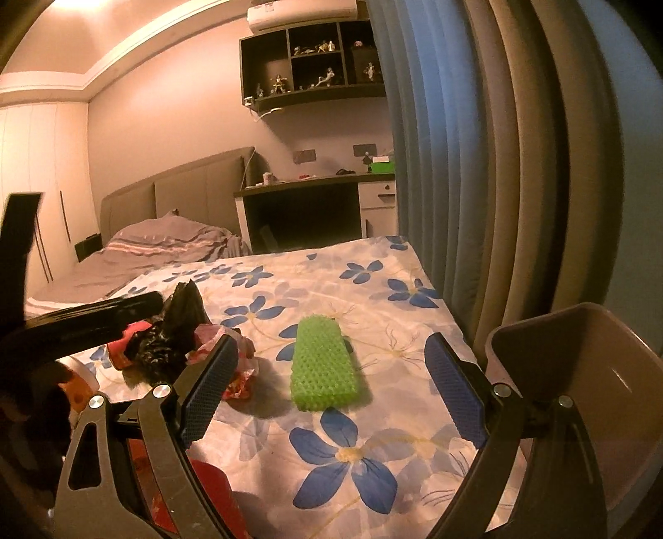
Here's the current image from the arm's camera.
Could you check if the spot at 538,353 is closer to the camera than 0.4 metres? Return a boolean.
true
Does the desk at 311,194 fall at a range of less than 1 metre from the camera? Return a boolean.
false
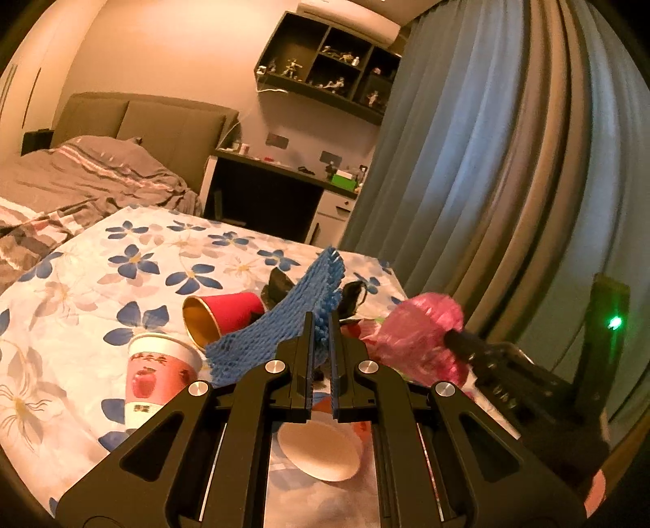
Could you check if the pink bag at 419,329 is closer to the camera than 0.1 metres? Return a boolean.
false
Does the spot at 484,105 fall at a range of less than 0.2 metres from the camera? Return a boolean.
false
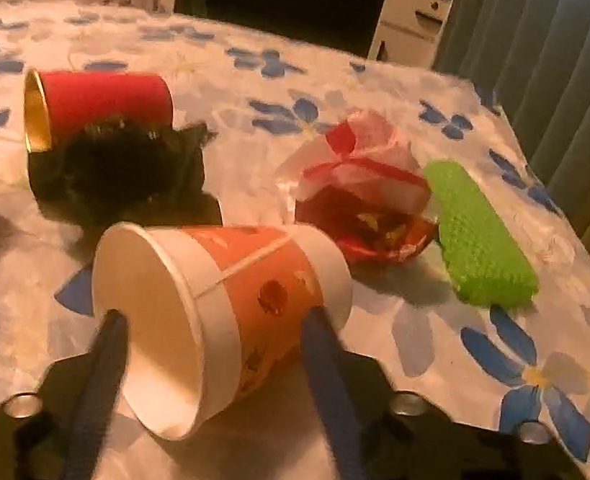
Could you check if the red-and-white wrapper at 360,189 is closer to the camera than 0.5 metres? Return a boolean.
true
Does the overturned white-and-orange paper cup at 223,318 fall at a range of less than 0.08 metres from the camera? Return a boolean.
false
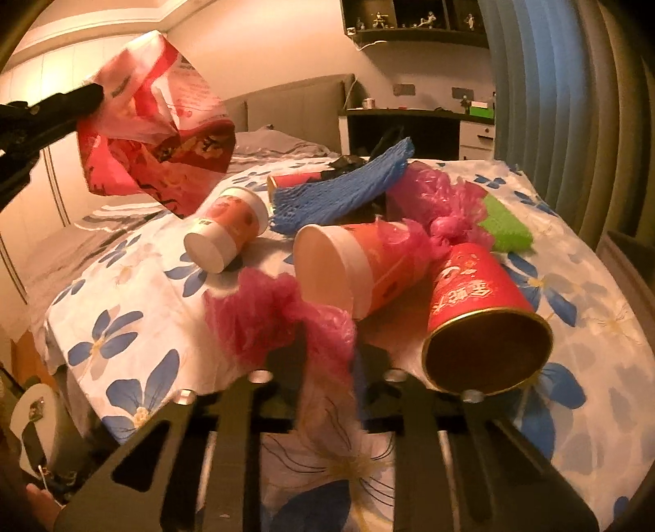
Could you check if the spot at 156,157 is closer to the camera than 0.2 metres? Return a boolean.
true
Does the pink bag at 262,319 fall at a range of less than 0.05 metres from the camera? Return a boolean.
false
